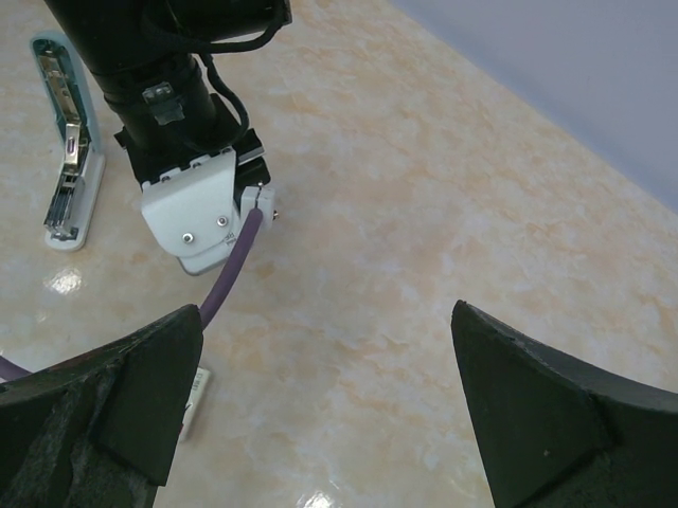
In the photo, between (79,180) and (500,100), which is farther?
(500,100)

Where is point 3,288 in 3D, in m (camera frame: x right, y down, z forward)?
(-0.274, 0.025, 0.335)

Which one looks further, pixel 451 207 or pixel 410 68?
pixel 410 68

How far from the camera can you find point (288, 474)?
32.6 cm

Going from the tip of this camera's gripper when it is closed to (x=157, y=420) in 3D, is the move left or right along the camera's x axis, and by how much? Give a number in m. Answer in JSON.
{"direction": "left", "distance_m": 0.045}

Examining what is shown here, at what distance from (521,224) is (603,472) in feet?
1.47

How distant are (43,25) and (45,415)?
1.786 ft

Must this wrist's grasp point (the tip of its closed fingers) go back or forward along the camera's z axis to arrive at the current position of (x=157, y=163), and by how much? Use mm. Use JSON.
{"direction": "forward", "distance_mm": 109}

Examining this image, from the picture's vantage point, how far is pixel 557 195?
51.0cm

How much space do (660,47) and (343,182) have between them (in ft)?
1.25

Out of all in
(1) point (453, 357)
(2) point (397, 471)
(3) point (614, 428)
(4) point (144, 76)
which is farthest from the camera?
(1) point (453, 357)

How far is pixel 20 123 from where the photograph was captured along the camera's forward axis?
396 millimetres

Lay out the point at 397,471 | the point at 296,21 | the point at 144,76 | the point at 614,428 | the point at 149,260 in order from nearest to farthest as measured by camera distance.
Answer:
the point at 614,428, the point at 144,76, the point at 397,471, the point at 149,260, the point at 296,21

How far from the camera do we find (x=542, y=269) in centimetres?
45.9

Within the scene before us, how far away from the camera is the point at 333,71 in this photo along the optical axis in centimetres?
51.1

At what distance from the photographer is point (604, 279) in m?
0.47

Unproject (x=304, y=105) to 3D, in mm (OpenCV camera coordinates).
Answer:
(-40, -176, 480)

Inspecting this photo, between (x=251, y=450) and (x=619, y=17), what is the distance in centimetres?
58.2

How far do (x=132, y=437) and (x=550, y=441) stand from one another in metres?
0.09

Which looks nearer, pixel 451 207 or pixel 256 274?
pixel 256 274

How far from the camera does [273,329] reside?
1.212ft

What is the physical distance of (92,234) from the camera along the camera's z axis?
369 mm

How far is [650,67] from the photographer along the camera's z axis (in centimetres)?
47.0

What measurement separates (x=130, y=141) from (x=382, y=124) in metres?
0.30

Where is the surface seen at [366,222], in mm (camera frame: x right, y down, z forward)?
(28, -36, 434)

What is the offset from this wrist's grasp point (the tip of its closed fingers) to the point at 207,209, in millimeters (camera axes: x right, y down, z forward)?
(-66, -46, 69)

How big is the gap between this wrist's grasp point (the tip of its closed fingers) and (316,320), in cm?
23.6
